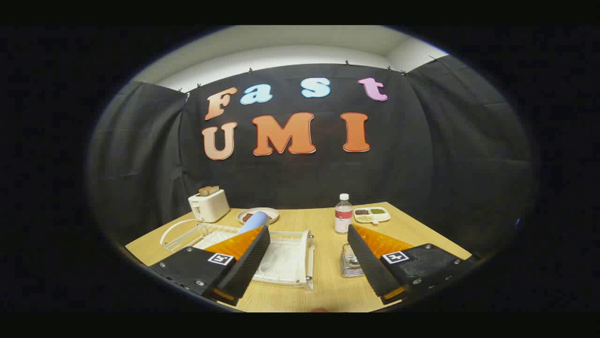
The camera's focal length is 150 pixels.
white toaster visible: yes
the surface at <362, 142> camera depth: 76 cm
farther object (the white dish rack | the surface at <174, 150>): the surface at <174, 150>
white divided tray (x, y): <372, 214>
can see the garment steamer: no
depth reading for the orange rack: no orange rack in view
